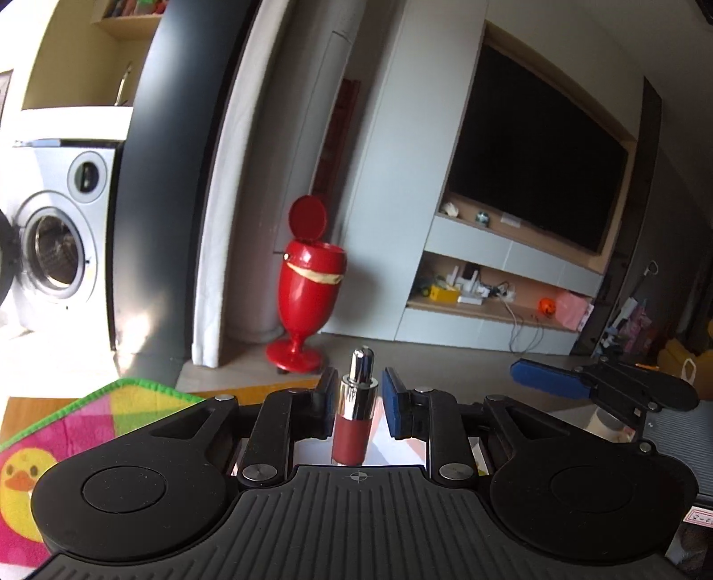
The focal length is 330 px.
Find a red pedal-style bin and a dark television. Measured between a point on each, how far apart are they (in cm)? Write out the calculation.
Red pedal-style bin: at (310, 286), depth ≈ 121.0 cm
Dark television: at (534, 165), depth ≈ 177.1 cm
Gap across the image ≈ 149.7 cm
Depth gap = 177.1 - 121.0 = 56.1 cm
Total distance = √(gap across the image² + depth gap²) = √(149.7² + 56.1²) = 159.9 cm
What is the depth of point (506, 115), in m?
1.603
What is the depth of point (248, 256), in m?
1.346
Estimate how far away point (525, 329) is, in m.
2.149
